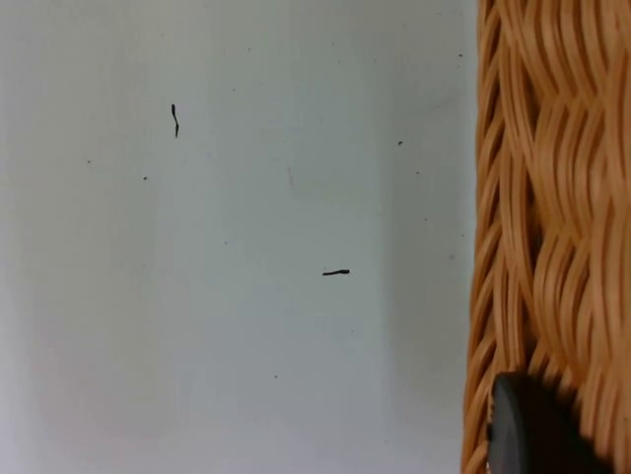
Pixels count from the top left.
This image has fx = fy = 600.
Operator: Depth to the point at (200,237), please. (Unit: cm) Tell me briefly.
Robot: About 26.5 cm from the camera.
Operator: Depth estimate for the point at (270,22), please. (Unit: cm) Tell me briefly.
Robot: 27.0 cm.
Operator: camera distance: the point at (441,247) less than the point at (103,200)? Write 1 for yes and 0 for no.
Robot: 0
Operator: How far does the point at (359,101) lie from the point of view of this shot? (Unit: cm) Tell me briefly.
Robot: About 29.2 cm.
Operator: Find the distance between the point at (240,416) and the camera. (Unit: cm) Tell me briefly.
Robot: Roughly 28.2 cm from the viewpoint.
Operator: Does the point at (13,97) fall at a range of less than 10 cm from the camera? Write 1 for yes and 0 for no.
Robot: 0
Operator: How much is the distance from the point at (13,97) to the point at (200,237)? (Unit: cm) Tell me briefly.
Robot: Just about 8.9 cm.
